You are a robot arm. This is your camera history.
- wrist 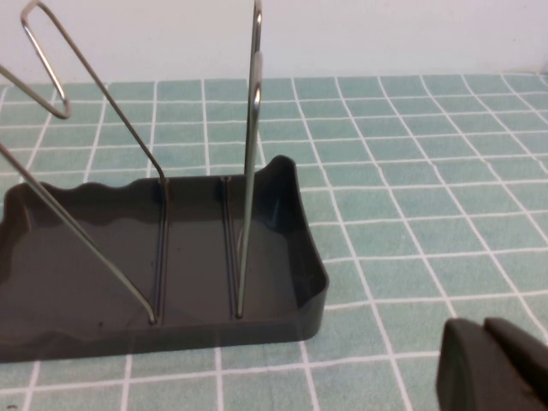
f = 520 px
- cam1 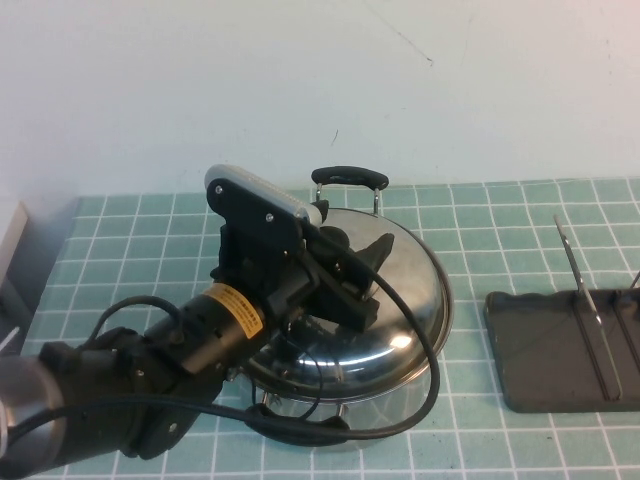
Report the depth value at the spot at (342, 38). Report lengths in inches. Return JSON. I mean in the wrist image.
{"estimate_in": 22.5}
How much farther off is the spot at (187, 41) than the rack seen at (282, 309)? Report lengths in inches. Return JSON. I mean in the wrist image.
{"estimate_in": 8.5}
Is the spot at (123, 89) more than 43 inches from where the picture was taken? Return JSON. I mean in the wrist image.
{"estimate": false}
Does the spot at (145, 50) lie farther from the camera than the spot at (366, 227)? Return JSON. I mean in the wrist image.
{"estimate": true}
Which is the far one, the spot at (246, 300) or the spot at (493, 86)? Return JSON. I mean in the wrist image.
{"estimate": "spot at (493, 86)"}
